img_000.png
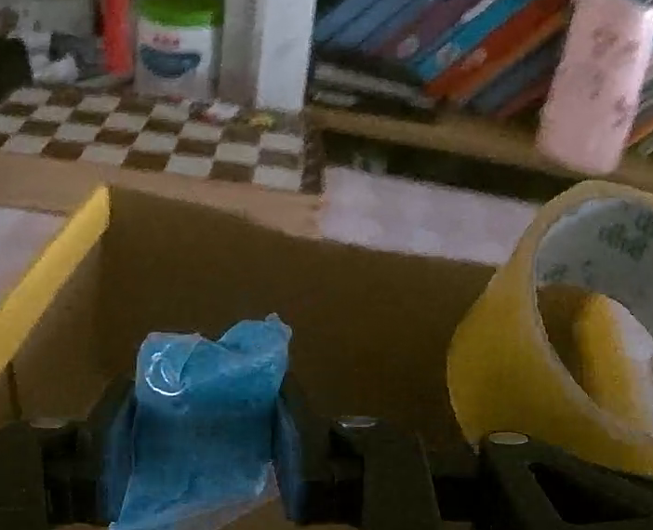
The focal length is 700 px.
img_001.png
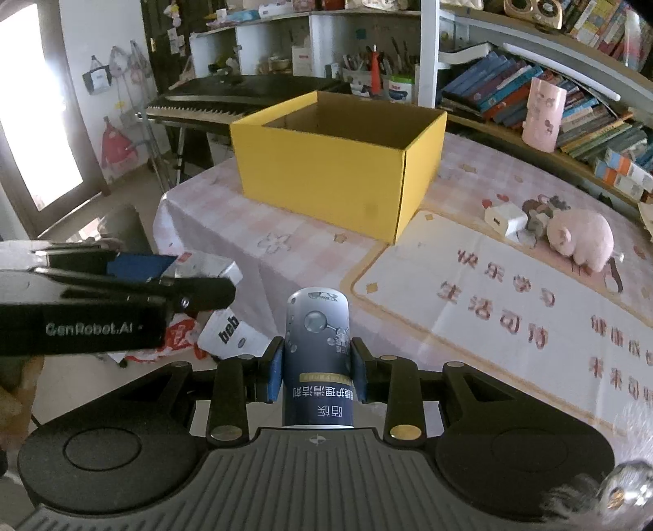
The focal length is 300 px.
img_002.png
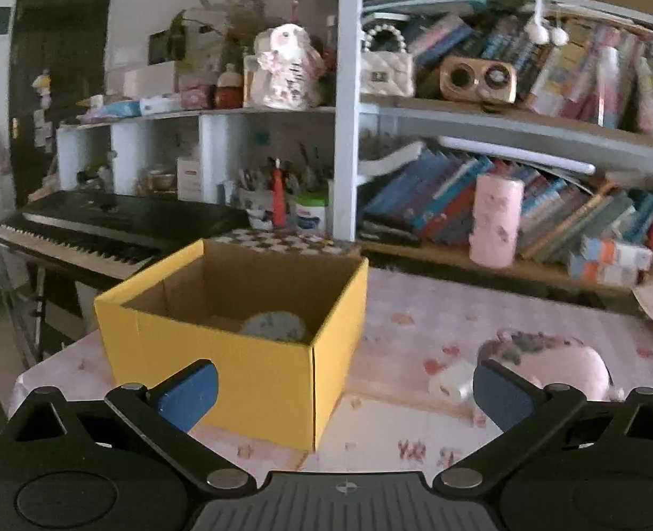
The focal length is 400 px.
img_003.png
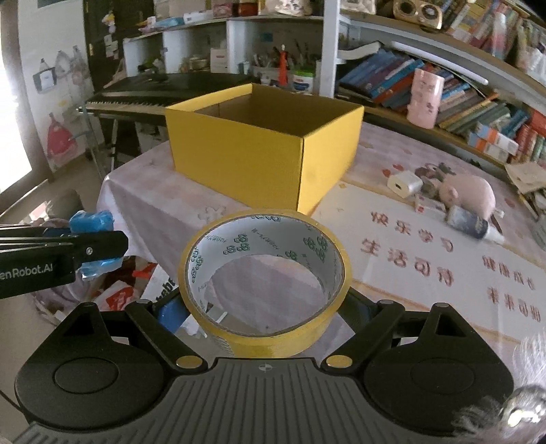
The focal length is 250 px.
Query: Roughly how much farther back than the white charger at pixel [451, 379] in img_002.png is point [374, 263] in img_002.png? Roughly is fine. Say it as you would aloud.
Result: forty-three centimetres
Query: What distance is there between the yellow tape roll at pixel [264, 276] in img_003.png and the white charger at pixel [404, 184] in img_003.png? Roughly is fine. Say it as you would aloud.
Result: twenty-seven centimetres
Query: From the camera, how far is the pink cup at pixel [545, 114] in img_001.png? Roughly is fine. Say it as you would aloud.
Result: forty-five centimetres
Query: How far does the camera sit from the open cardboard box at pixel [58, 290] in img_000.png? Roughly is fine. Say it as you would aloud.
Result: twenty-seven centimetres
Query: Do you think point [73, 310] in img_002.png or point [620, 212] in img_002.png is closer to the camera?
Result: point [620, 212] in img_002.png
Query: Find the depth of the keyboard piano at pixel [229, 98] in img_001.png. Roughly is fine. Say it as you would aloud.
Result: eighty-six centimetres
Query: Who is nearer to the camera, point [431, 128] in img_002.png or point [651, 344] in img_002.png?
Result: point [651, 344] in img_002.png
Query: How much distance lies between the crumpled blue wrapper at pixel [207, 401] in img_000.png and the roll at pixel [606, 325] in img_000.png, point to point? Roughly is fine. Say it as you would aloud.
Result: twenty-one centimetres
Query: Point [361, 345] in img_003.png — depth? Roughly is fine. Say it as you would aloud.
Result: six centimetres
